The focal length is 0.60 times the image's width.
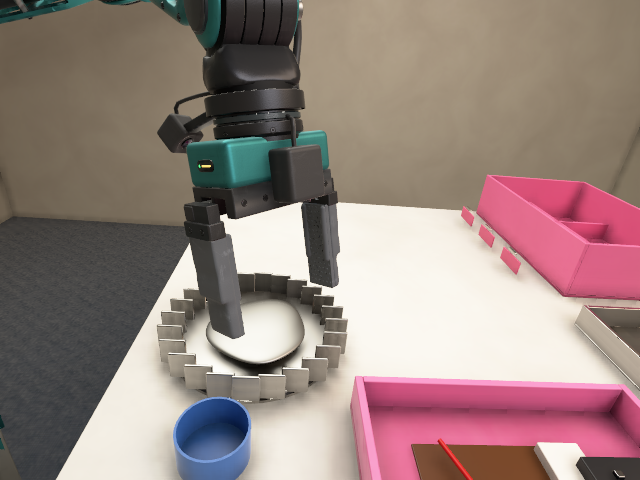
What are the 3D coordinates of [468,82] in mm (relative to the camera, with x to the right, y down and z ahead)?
(894, -949, 2353)

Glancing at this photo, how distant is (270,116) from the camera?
0.25 meters

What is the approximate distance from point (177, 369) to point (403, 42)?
2236 mm

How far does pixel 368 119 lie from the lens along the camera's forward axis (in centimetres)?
242.5

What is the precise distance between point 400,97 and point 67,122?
6.625ft

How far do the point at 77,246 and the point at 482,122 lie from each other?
2592 mm

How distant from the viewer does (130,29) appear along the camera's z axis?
215.5 cm

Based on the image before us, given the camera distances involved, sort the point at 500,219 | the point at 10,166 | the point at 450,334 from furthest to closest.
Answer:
the point at 10,166 > the point at 500,219 > the point at 450,334

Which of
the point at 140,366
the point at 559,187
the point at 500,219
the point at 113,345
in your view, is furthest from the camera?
the point at 113,345

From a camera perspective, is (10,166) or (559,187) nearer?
(559,187)

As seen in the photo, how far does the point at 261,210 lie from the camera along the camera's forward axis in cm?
26.3

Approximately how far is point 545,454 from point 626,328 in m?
0.47

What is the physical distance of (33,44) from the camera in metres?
2.17

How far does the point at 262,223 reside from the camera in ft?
3.66

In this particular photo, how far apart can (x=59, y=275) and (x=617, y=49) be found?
11.133ft

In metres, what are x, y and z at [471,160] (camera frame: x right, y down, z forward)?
(0.997, -0.523, 2.570)

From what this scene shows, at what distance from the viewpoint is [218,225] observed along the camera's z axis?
24.9 centimetres

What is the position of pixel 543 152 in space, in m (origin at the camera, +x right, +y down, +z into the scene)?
(1.468, -0.575, 2.567)

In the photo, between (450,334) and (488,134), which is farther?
(488,134)

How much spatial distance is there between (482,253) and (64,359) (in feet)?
5.20

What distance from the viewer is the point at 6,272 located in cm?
202.7

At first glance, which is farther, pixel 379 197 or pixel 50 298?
pixel 379 197

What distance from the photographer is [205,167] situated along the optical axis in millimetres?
255
